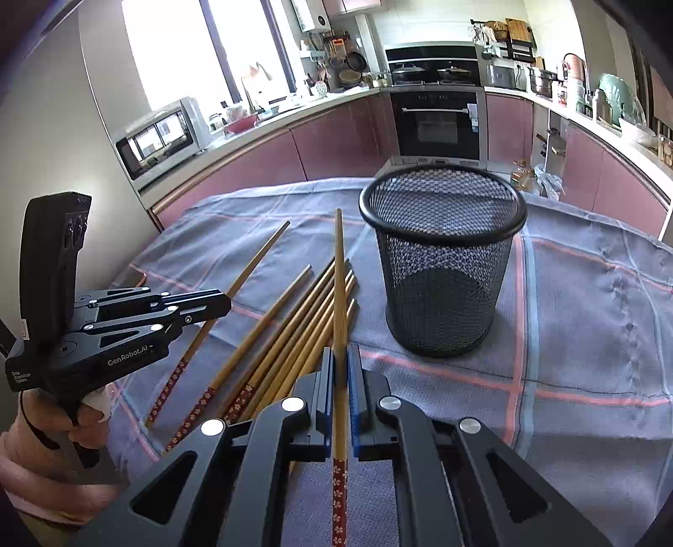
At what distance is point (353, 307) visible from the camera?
201mm

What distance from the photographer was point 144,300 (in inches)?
6.13

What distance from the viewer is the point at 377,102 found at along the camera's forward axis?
1.759 metres

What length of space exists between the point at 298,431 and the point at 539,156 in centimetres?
203.2

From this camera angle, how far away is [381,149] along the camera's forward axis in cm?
195.9

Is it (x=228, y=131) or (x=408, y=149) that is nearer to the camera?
(x=228, y=131)

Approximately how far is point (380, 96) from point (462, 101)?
2.317ft

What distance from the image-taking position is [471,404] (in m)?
0.126

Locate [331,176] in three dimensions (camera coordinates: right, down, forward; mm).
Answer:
(-33, -650, 1359)

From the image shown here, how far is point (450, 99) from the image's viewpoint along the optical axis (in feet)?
4.936

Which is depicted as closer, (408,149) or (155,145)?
(155,145)

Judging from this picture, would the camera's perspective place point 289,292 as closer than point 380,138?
Yes

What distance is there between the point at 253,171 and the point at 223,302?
2.783ft

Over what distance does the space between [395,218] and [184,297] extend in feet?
0.512

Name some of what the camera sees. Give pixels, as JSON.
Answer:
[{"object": "black mesh cup", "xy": [442, 261]}]

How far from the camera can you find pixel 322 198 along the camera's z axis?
340mm

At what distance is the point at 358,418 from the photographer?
0.248 feet

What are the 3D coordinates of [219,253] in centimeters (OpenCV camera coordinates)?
(-15.7, -5.0, 31.6)
